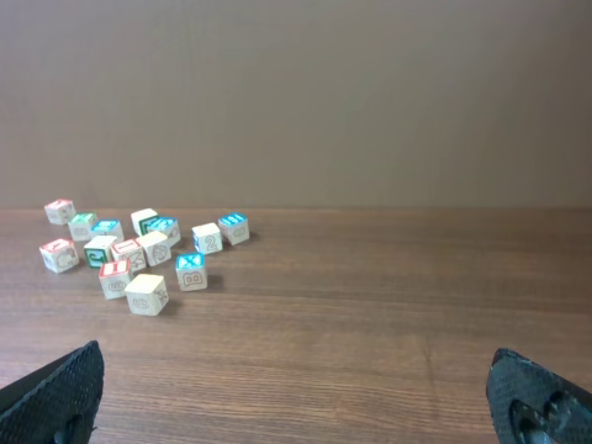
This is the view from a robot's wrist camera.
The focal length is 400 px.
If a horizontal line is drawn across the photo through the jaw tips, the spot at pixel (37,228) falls above it.
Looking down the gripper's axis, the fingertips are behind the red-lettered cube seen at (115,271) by 30.0 centimeters.
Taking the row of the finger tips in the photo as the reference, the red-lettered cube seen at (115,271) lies above it.
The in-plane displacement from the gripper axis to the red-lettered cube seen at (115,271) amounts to 20.0 centimeters left and 16.1 centimeters down.
